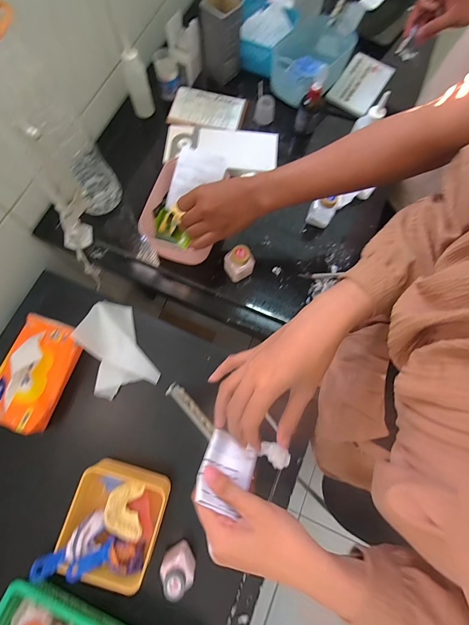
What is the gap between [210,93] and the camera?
650 millimetres

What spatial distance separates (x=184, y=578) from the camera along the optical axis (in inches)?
18.12

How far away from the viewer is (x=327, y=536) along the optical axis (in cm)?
117.9

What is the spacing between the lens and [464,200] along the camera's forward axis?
0.281 meters

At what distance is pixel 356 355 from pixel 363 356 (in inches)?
0.53

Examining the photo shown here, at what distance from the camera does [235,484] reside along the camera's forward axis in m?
0.320

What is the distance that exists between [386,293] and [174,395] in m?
0.378

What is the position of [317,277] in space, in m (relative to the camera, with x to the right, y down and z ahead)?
(0.150, -0.065, 0.554)

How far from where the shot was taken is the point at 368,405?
37.6 cm

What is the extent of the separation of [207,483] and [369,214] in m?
0.556

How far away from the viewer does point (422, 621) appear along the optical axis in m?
0.261

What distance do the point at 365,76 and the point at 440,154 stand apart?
20.40 inches

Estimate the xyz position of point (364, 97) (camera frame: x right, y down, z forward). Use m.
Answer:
(0.292, -0.483, 0.659)

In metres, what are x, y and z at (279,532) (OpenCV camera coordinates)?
(0.040, 0.194, 0.283)

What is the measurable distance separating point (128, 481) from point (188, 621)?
11.71 inches

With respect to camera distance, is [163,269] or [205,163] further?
[163,269]

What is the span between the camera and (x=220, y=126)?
624 mm

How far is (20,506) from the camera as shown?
725mm

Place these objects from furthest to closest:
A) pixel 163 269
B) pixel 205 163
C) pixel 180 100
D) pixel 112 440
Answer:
pixel 112 440, pixel 180 100, pixel 163 269, pixel 205 163

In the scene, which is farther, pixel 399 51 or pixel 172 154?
pixel 399 51

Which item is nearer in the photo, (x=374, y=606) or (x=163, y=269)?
(x=374, y=606)

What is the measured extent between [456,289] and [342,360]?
0.234 metres

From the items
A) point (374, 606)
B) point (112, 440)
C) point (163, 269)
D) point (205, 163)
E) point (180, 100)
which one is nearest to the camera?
point (374, 606)
